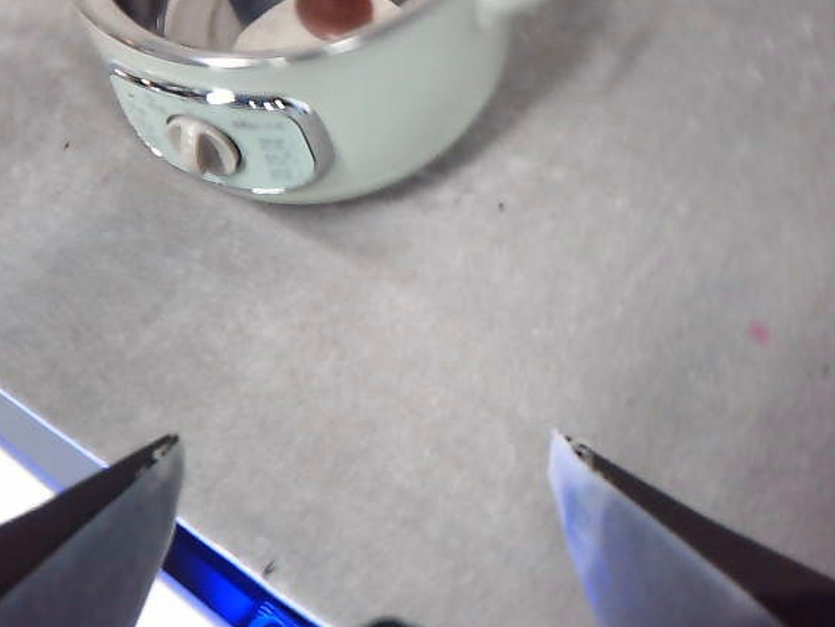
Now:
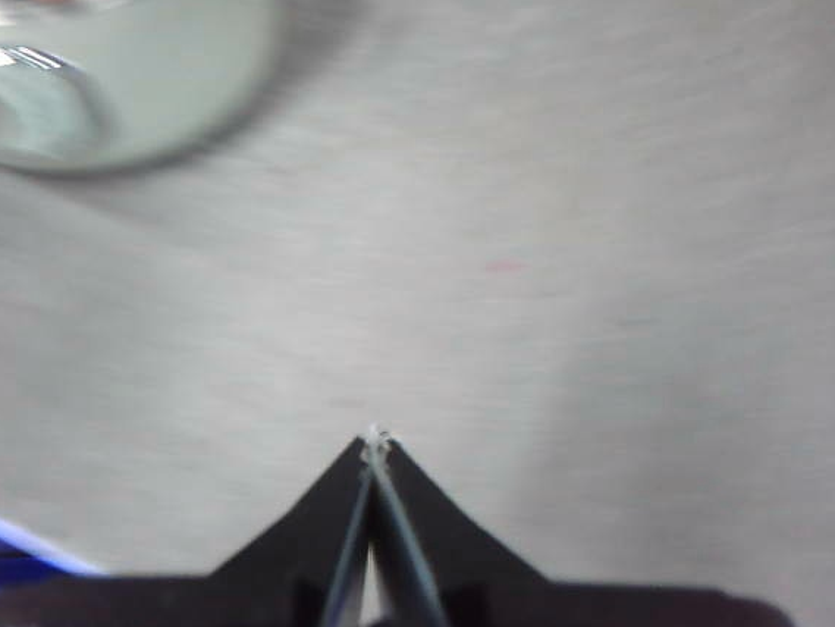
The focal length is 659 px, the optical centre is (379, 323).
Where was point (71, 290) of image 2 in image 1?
[286, 322]
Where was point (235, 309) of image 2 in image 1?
[442, 355]
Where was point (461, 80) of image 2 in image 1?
[716, 102]
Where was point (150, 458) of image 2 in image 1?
[350, 505]
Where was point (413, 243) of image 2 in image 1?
[644, 296]
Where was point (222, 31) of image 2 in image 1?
[456, 66]
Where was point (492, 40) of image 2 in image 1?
[758, 54]
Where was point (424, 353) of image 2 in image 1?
[650, 427]
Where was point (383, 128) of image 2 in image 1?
[618, 159]
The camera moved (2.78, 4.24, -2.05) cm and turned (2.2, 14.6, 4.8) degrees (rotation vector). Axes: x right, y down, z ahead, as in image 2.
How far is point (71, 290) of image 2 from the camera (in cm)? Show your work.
Match in image 1: (286, 322)
Lens distortion: small
Without the rotation = (286, 322) rotated by (-2.2, -14.6, -4.8) degrees = (106, 364)
Parallax in y = 364 - 290 = 74 px
Pixels from centre = 364 - 323 = 41 px
Depth = (focal length * move down - pixels from centre * move ahead) / parallax = (659 * 4.24 - 41 * (-2.05)) / 74 = (2794.16 - (-84.05)) / 74 = 2878.21 / 74 = 38.9 cm
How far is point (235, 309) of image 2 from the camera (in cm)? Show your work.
Match in image 1: (442, 355)
Lens distortion: small
Without the rotation = (442, 355) rotated by (-2.2, -14.6, -4.8) degrees = (277, 383)
Parallax in y = 383 - 309 = 74 px
Pixels from centre = 383 - 323 = 60 px
Depth = (focal length * move down - pixels from centre * move ahead) / parallax = (659 * 4.24 - 60 * (-2.05)) / 74 = (2794.16 - (-123)) / 74 = 2917.16 / 74 = 39.4 cm
